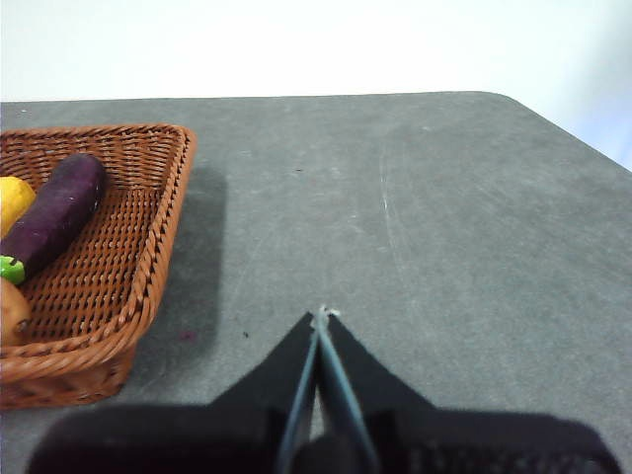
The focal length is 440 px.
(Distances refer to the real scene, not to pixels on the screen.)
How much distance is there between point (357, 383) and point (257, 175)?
407 mm

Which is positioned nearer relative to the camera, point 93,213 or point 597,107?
point 93,213

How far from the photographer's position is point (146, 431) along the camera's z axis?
5.4cm

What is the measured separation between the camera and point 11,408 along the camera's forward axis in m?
0.233

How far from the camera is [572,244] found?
381 millimetres

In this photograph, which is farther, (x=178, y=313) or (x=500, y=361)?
(x=178, y=313)

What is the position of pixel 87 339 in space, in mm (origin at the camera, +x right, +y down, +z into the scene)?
(-103, 45, 195)

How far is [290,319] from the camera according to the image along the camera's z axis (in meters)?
0.298

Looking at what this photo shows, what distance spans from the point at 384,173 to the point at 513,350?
25.7 centimetres

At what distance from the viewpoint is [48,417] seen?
0.768 feet

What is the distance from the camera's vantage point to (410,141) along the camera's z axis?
1.861 ft

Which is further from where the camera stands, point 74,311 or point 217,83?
point 217,83

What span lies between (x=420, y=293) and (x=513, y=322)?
0.064 meters

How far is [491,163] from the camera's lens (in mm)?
516

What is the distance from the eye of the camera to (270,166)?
1.627 feet

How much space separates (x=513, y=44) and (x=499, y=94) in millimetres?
82

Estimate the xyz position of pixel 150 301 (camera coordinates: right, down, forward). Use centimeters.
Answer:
(-8.5, 3.3, 22.0)

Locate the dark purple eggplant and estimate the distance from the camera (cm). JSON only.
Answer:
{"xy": [57, 212], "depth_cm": 32.1}
